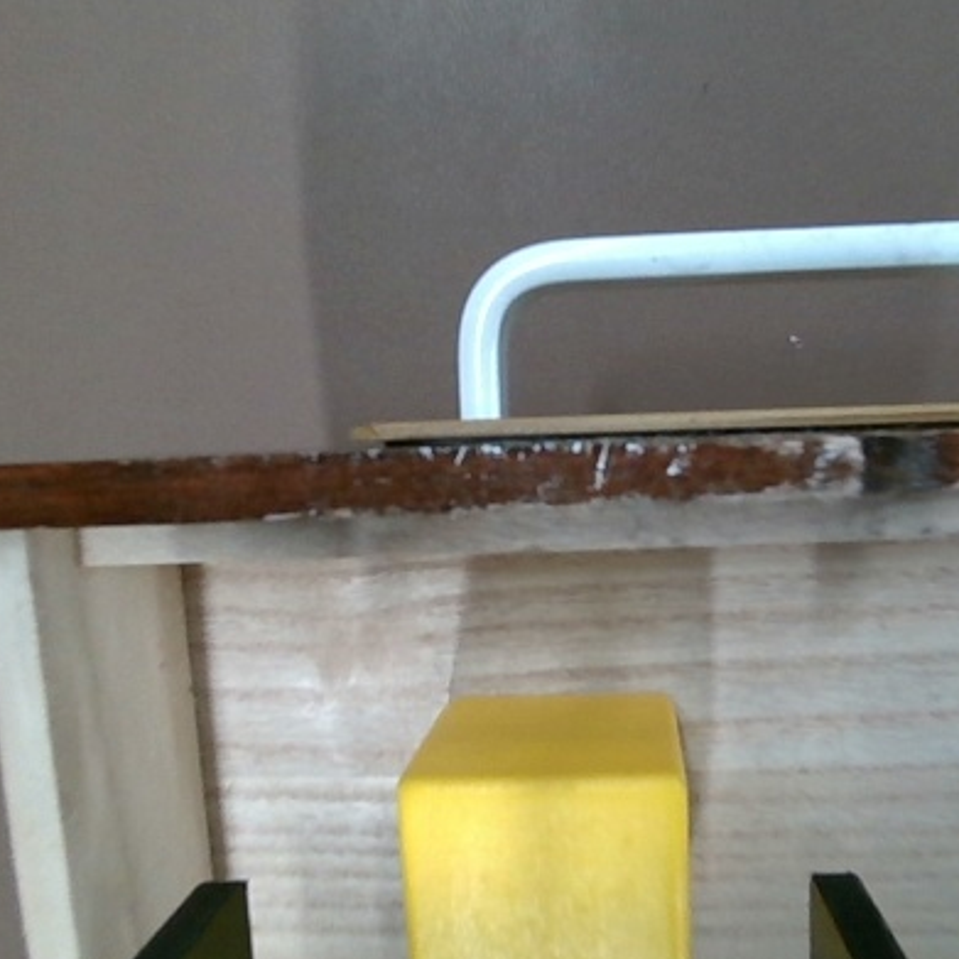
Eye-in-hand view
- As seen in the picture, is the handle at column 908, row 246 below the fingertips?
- No.
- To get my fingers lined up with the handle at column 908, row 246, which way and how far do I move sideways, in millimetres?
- 63 millimetres right.
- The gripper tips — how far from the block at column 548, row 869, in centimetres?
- 1.0 centimetres.
